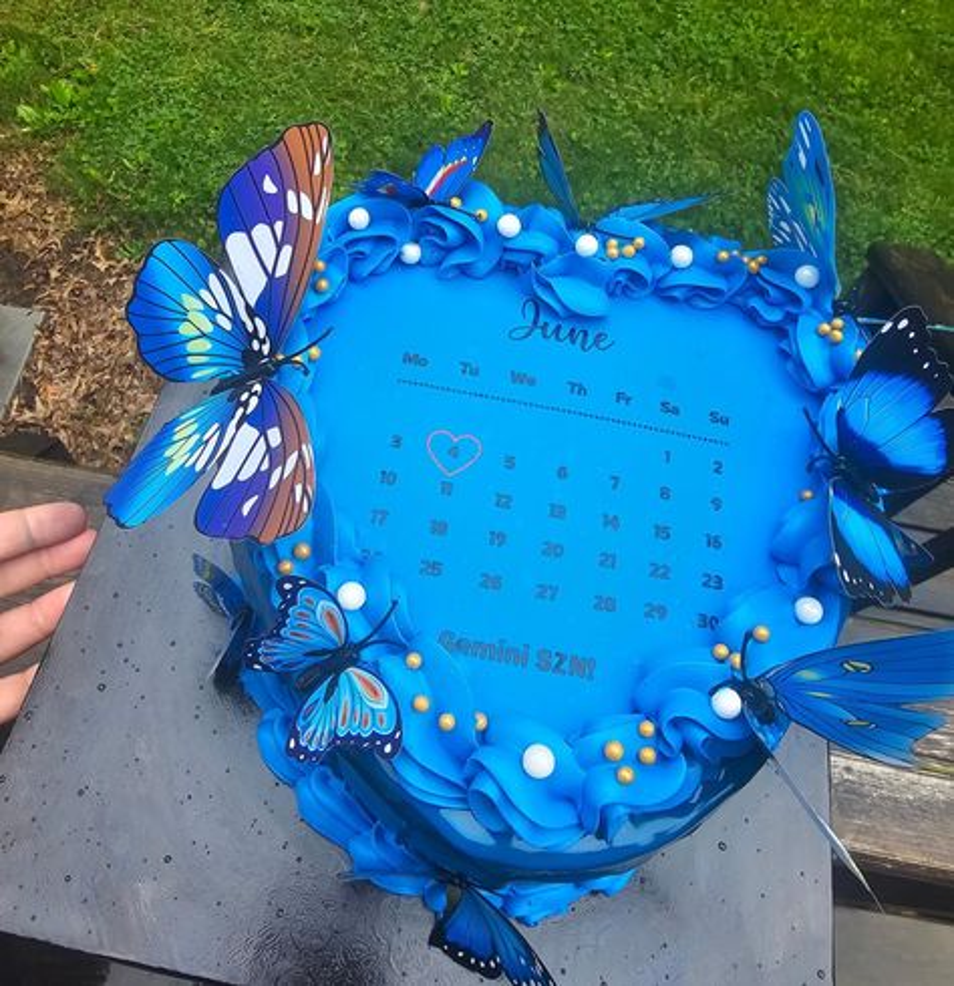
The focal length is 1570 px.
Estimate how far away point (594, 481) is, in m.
0.49
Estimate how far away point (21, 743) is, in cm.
58.2
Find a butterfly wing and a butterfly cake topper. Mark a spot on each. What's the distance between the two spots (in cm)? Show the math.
Butterfly wing: pixel (278, 222), depth: about 44.3 cm
Butterfly cake topper: pixel (234, 353), depth: about 45.3 cm
Gap in the image plane: about 3.9 cm
Depth gap = 45.3 - 44.3 = 1.0 cm
Distance = sqrt(gap in the image plane^2 + depth gap^2) = sqrt(3.9^2 + 1.0^2) = 4.0 cm
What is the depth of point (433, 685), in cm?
46.3
